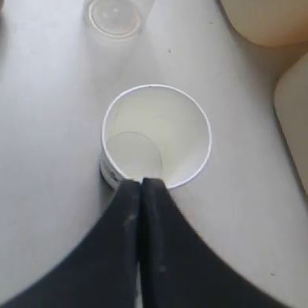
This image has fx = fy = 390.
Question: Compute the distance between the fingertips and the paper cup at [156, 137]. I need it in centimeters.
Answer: approx 20.7 cm

